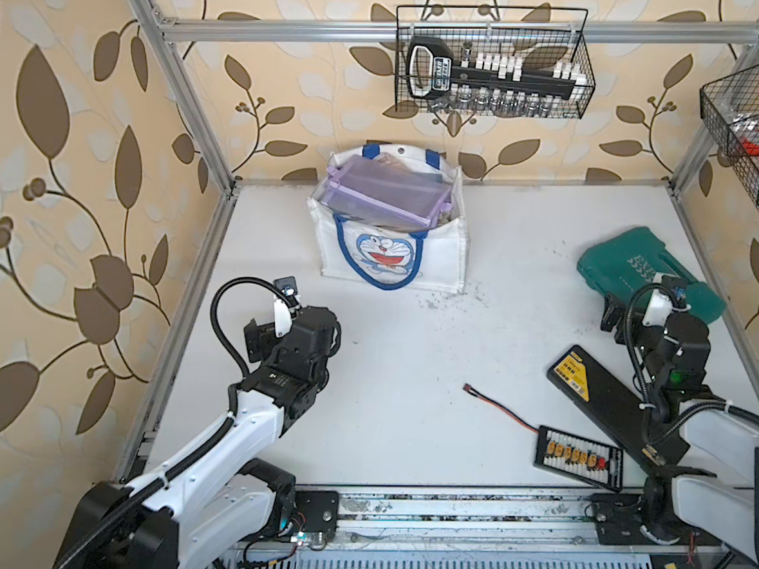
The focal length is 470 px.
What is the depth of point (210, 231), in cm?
120.2
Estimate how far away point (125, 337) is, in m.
0.866
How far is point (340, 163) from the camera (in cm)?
97.4
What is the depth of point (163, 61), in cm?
97.2
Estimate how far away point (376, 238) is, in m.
0.898
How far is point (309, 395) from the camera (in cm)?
64.3
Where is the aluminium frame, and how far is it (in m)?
(349, 517), 0.764 m
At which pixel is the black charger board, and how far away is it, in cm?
(569, 456), 79.8 cm
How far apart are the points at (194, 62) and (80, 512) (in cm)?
86.8
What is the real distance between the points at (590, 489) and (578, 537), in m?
0.077
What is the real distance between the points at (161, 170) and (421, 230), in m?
0.594
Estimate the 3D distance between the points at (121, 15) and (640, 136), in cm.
113.5
